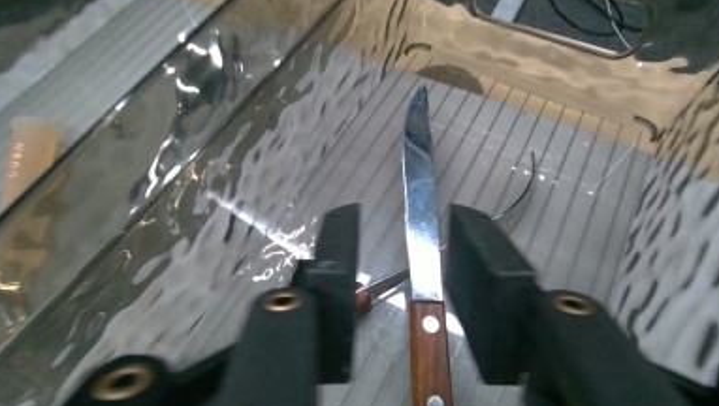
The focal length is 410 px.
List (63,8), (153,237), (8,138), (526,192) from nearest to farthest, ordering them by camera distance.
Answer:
1. (153,237)
2. (526,192)
3. (8,138)
4. (63,8)

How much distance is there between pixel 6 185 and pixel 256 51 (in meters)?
0.14

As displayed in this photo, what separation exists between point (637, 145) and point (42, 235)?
264 millimetres

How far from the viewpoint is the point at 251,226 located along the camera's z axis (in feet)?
0.59

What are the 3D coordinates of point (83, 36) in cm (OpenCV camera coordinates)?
(-18.0, -10.9, 26.8)

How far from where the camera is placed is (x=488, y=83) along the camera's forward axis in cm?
23.7

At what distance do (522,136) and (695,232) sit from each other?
0.324 ft

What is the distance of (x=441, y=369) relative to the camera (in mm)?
146

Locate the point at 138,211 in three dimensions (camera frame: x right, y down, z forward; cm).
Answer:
(-6.4, 0.2, 11.9)

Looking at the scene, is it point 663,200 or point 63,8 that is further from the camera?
point 63,8

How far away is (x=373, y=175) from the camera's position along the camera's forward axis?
21.0 cm

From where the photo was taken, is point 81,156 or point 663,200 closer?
point 81,156

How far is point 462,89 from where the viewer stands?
9.29 inches

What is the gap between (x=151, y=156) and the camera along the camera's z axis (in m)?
0.16

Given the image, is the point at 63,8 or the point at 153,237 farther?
the point at 63,8

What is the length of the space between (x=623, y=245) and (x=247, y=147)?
0.565 ft

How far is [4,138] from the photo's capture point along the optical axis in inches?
9.14

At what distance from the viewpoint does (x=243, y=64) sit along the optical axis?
0.613 ft

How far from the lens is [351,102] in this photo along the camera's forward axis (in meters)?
0.22

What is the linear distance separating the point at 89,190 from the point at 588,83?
0.772 feet

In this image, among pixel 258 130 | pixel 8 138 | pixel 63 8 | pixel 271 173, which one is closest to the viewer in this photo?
pixel 258 130

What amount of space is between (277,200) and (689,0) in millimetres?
194

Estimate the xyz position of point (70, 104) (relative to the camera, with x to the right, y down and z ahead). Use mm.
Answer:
(-171, -59, 243)
